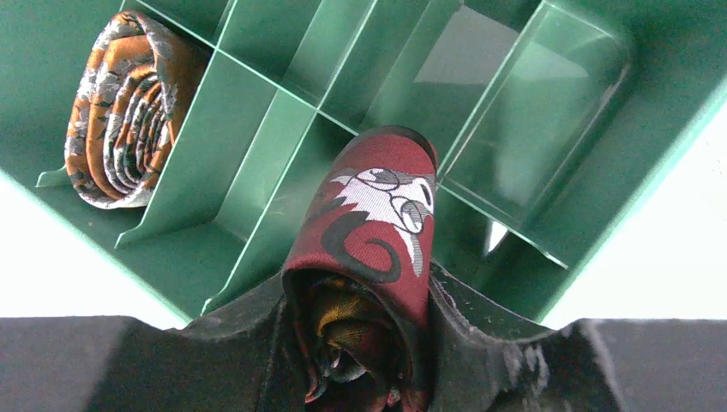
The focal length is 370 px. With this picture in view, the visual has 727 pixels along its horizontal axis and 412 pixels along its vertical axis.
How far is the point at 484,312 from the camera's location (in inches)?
3.26

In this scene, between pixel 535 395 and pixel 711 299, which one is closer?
pixel 535 395

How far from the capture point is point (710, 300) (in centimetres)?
18.9

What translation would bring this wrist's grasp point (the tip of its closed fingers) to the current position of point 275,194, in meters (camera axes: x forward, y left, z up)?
(0.022, 0.041, 0.026)

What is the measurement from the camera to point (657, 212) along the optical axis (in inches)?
7.51

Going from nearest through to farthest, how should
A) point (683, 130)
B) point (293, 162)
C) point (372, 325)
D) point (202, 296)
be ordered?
point (372, 325), point (683, 130), point (293, 162), point (202, 296)

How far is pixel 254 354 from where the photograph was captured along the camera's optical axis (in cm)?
6.1

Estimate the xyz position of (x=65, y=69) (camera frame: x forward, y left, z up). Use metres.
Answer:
(0.224, 0.184, 0.086)

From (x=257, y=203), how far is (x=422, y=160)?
14.1cm

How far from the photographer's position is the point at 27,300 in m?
0.320

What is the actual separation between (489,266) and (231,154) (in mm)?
165

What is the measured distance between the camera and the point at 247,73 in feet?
0.640

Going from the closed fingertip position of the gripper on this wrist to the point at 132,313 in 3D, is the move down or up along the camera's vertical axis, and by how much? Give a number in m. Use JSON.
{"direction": "down", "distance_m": 0.064}

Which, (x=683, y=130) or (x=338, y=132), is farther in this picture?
(x=338, y=132)

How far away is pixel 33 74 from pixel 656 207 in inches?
13.90

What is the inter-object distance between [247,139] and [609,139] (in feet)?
0.638

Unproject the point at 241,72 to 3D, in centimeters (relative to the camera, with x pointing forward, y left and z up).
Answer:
(19.0, 6.5, 7.1)

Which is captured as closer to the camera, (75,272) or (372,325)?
(372,325)

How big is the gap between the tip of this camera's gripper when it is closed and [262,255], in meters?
0.067

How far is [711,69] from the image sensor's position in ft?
0.396

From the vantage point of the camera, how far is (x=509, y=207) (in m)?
0.202

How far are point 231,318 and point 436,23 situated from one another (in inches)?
7.37

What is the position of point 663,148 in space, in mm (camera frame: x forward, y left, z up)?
(123, -99, 21)

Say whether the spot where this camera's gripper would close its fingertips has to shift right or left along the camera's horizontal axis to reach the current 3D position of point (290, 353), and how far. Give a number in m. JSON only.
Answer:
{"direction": "left", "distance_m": 0.017}

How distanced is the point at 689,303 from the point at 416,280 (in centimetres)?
18.6

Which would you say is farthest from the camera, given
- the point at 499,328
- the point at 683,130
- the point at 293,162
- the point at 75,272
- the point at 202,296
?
the point at 75,272

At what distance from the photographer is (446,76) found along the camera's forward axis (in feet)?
0.670
